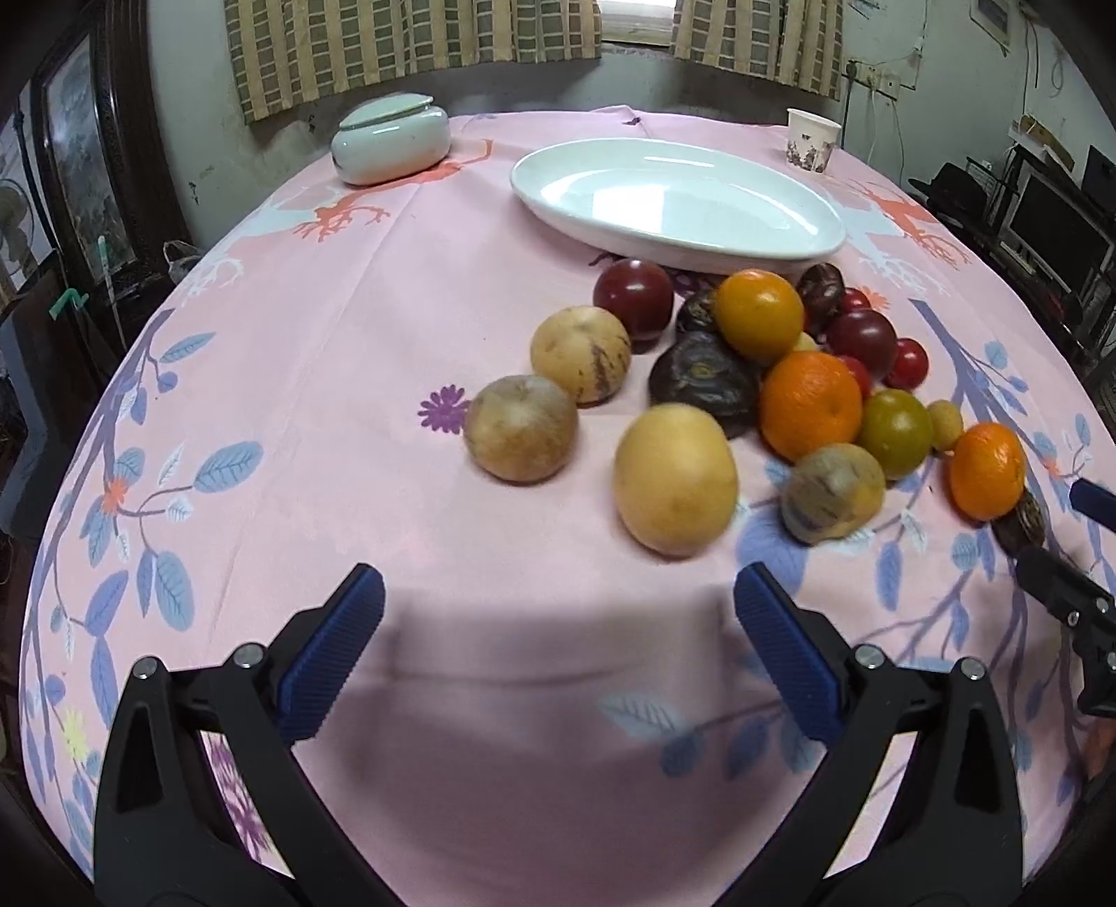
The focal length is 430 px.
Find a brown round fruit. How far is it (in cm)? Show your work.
Position in the image: (521, 423)
Opposite edges: (464, 429), (576, 429)
Apparent span = 576 − 464 = 112 px
Actual span ≈ 3.9 cm
Depth = focal length × actual span ÷ apparent span = 430 × 3.9 ÷ 112 = 15.0 cm
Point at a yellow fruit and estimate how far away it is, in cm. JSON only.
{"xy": [676, 486], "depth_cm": 11.5}
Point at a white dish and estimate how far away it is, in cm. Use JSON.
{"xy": [668, 203], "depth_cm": 29.9}
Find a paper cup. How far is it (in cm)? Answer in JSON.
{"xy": [811, 137], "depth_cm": 35.0}
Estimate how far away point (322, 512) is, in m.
0.148
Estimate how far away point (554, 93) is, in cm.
81.3
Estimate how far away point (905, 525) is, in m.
0.138
